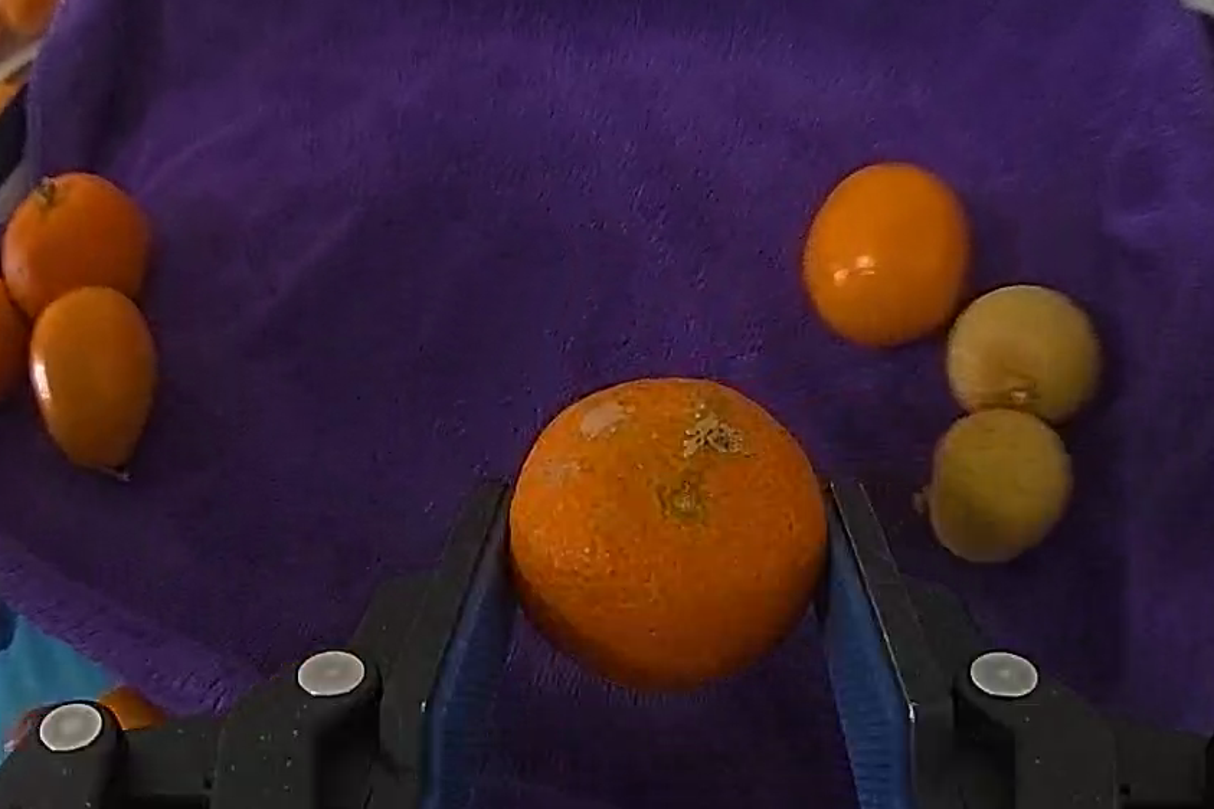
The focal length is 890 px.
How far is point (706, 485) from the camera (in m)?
0.10
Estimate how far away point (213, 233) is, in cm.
21.4
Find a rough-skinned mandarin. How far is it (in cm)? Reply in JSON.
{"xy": [668, 531], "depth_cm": 9.8}
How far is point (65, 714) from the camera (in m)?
0.06
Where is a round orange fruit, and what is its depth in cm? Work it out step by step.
Position in the image: (887, 249)
Endpoints: (872, 348), (902, 163)
Apparent size = √((902 - 872)² + (348 - 163)²) = 187 px
Actual size ≈ 3.5 cm
Depth = focal length × actual size / apparent size = 890 × 3.5 / 187 = 16.7 cm
